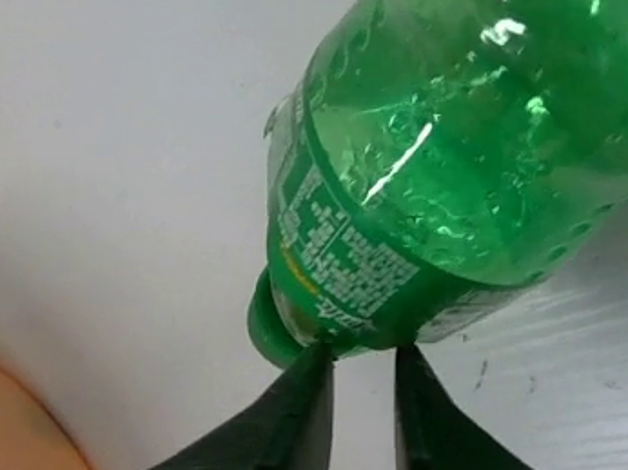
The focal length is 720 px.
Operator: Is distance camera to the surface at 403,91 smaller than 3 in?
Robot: no
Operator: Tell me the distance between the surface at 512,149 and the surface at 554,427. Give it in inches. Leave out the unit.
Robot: 4.0
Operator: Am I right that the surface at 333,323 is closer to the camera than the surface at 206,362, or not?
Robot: yes
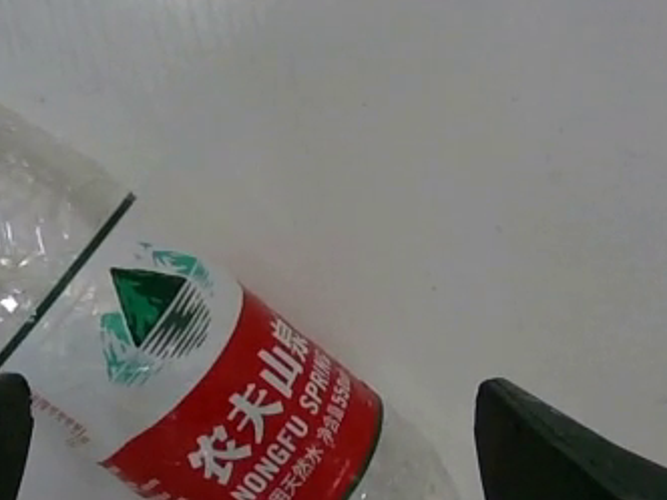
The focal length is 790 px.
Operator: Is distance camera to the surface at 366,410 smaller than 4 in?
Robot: no
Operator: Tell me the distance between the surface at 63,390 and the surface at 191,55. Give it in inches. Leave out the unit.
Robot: 4.3
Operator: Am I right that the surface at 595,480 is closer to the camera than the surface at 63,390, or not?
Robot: yes
